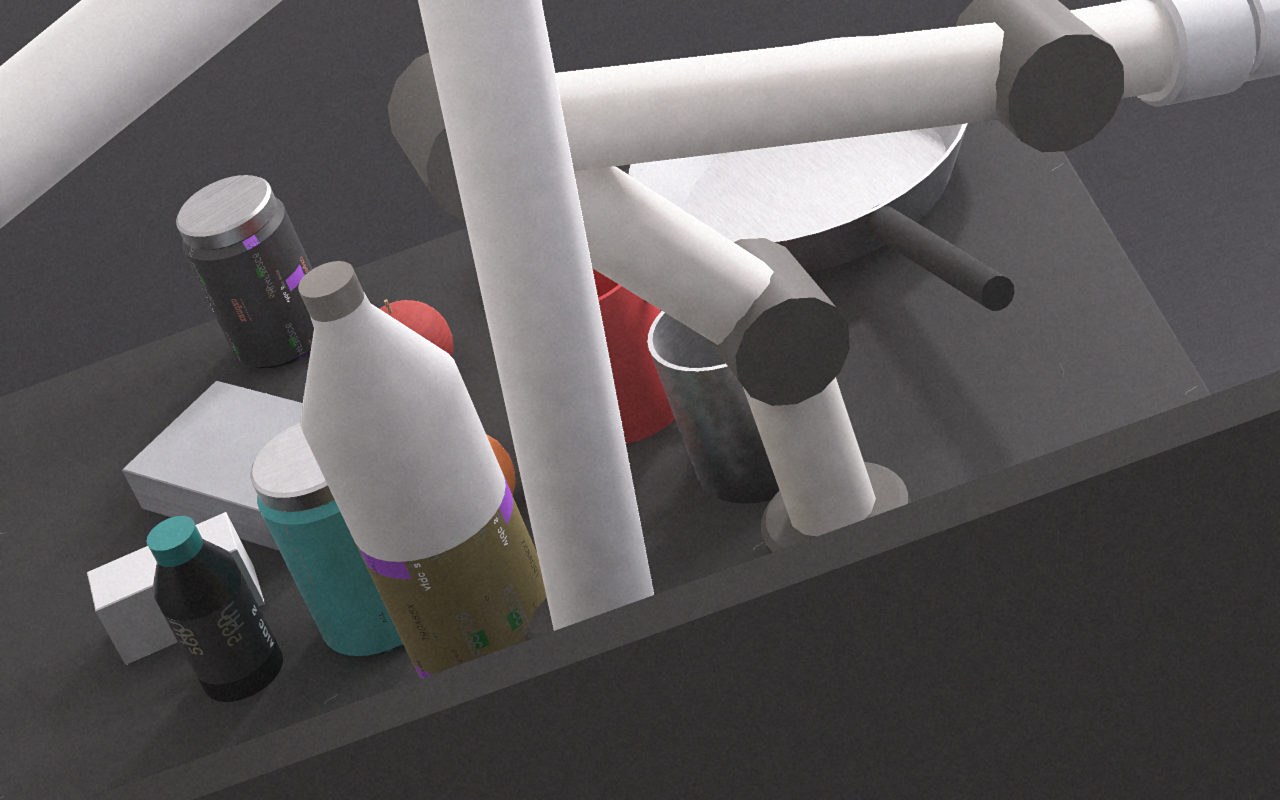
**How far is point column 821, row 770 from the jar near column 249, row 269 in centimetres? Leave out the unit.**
100

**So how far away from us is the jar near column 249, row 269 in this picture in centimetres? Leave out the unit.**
196

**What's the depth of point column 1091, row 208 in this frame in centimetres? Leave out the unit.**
187

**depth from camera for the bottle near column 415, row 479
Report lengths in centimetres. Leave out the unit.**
151

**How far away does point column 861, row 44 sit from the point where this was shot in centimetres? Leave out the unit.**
148

